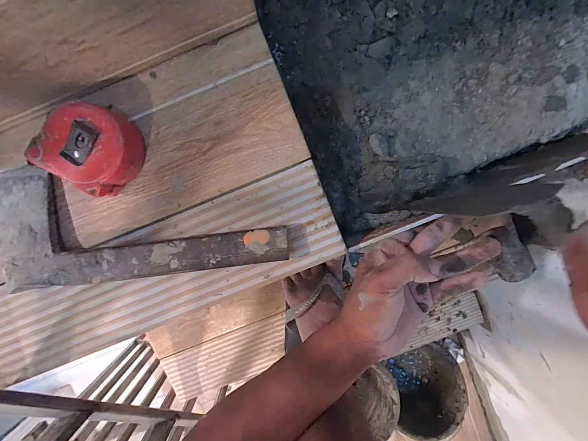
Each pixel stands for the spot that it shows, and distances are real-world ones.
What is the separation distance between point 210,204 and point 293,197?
8.3 centimetres

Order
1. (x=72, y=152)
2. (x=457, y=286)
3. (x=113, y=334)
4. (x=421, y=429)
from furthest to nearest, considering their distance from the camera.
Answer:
1. (x=421, y=429)
2. (x=113, y=334)
3. (x=457, y=286)
4. (x=72, y=152)

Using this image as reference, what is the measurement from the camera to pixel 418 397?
1026 millimetres

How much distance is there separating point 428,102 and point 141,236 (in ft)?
1.119

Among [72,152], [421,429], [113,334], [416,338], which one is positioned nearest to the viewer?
[72,152]

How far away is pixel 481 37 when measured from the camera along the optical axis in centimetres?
30.0

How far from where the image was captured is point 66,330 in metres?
0.298

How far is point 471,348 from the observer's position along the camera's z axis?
991 mm

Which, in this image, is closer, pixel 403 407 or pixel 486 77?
pixel 486 77

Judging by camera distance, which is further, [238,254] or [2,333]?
[2,333]

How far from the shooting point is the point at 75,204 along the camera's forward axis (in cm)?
28.1

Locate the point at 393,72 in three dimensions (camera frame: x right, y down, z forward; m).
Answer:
(0.108, -0.162, 0.307)

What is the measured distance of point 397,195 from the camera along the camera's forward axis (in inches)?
12.50

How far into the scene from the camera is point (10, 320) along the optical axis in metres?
0.296

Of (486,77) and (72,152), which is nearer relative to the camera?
(72,152)

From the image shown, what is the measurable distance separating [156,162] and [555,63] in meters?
0.441

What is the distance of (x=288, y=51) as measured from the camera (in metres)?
0.288

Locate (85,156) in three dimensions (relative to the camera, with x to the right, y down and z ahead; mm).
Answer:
(-176, -55, 239)

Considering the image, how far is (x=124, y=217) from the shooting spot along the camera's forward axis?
282mm

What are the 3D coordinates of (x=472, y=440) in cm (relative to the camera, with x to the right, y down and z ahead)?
(72.1, 89.1, 114.6)

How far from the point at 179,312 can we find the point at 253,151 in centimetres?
18.1

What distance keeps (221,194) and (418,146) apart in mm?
227

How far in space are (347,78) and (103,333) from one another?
374 mm
